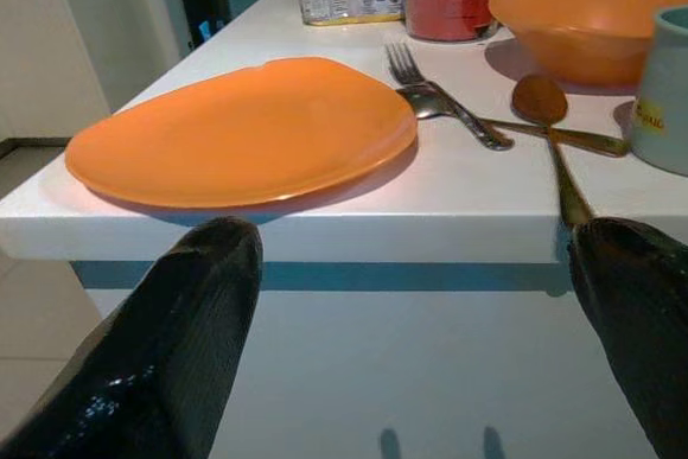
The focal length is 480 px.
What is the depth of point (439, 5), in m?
0.49
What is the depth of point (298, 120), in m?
0.35
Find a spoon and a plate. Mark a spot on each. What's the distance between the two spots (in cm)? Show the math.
Spoon: pixel (539, 100), depth ≈ 34.8 cm
Plate: pixel (280, 129), depth ≈ 34.1 cm
Gap across the image ≈ 18.6 cm
Depth gap = 34.8 − 34.1 = 0.7 cm
Total distance = √(gap across the image² + depth gap²) = √(18.6² + 0.7²) = 18.6 cm
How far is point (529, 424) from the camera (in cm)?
37.6
